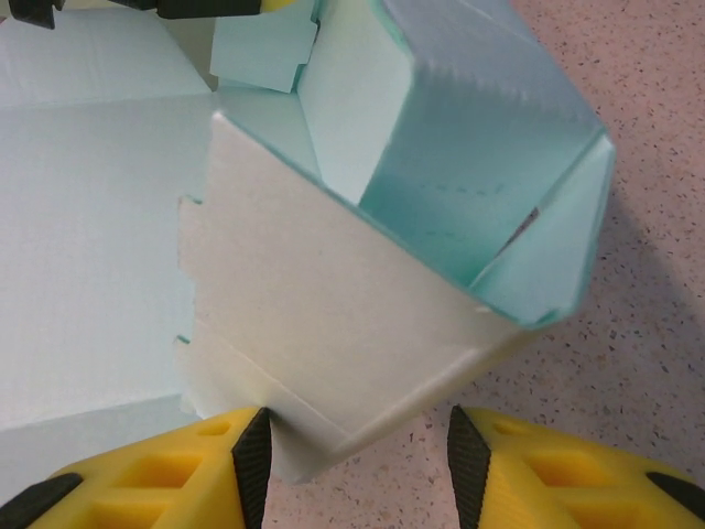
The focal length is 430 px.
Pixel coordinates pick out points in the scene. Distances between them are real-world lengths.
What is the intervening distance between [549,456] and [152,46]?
0.706 feet

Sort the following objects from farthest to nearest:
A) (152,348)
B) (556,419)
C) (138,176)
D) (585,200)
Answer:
(556,419)
(138,176)
(152,348)
(585,200)

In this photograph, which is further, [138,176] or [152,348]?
[138,176]

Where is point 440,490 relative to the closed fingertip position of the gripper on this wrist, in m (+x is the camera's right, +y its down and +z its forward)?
(0.039, 0.069, 0.108)

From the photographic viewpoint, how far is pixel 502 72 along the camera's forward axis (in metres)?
0.064

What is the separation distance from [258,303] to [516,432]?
0.166 ft

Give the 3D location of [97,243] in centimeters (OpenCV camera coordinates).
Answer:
(-9.8, -1.0, 16.3)

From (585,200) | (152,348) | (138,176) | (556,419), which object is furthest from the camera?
(556,419)

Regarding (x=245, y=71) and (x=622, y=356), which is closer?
(x=245, y=71)

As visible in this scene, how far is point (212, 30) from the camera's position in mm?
181

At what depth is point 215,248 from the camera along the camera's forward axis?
7.1 cm

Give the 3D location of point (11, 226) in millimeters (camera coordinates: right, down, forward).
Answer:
(-129, -16, 160)

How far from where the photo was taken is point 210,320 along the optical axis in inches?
3.39

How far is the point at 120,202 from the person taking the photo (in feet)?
0.563

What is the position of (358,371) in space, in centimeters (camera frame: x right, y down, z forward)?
(0.1, 1.7, 7.0)

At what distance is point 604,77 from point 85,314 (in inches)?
13.45

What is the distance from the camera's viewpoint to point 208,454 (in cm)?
6.9

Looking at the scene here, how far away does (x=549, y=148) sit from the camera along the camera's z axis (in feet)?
0.225

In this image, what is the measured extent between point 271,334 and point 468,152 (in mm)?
45

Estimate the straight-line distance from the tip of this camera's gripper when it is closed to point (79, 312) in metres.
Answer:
0.116

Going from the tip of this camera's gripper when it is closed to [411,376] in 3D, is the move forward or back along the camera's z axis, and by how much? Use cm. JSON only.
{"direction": "back", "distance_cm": 2.8}

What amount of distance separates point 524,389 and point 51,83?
261 mm

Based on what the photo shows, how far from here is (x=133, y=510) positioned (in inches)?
2.25

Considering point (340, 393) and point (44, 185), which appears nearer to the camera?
point (340, 393)

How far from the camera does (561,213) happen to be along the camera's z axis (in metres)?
0.076

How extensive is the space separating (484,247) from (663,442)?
0.191 metres

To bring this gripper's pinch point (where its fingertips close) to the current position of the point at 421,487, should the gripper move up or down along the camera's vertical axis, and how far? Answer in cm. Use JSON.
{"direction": "down", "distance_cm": 6.8}
